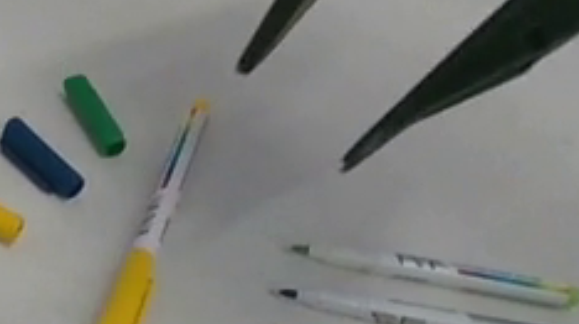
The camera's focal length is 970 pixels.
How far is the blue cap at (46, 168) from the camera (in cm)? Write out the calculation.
Actual size ≈ 4.1 cm
Endpoints: (3, 129), (74, 194)
Size in the image = √((74 − 3)² + (194 − 129)²) = 96 px
Distance from the camera = focal length × actual size / size in the image = 970 × 4.1 / 96 = 41.4 cm
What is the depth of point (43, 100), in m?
0.430
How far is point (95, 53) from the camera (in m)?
0.460
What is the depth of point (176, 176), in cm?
41.1
